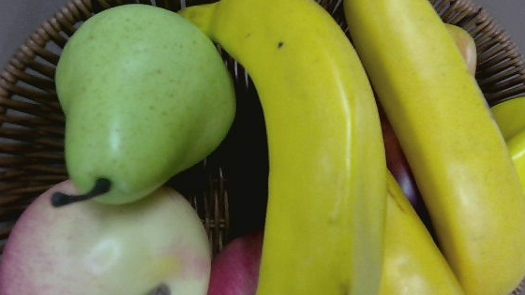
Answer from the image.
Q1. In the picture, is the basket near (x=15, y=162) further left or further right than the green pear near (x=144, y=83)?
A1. Left.

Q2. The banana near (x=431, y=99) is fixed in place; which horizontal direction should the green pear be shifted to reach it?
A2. Right.

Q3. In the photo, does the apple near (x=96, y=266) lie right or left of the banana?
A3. Left.

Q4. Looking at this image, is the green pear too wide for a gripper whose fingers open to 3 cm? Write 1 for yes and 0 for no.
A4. 1

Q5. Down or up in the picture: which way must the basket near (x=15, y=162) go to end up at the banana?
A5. Up.

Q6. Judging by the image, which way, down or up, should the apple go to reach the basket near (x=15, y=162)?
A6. Up.

